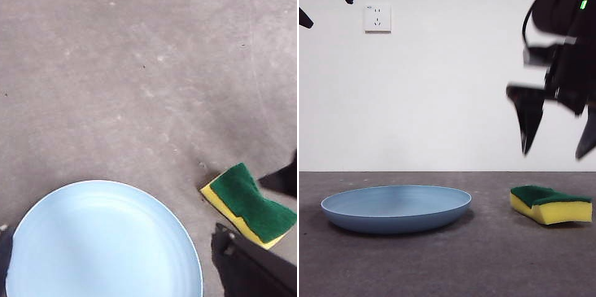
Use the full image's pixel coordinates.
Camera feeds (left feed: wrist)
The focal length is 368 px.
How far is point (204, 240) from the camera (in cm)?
45.0
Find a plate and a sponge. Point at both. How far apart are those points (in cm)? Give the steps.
Plate: at (103, 272), depth ≈ 39.5 cm
Sponge: at (250, 204), depth ≈ 45.8 cm
Gap across the image ≈ 19.2 cm
Depth gap = 45.8 - 39.5 = 6.3 cm
Total distance = √(gap across the image² + depth gap²) = √(19.2² + 6.3²) = 20.2 cm
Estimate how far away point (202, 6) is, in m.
0.751
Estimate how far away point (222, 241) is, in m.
0.121
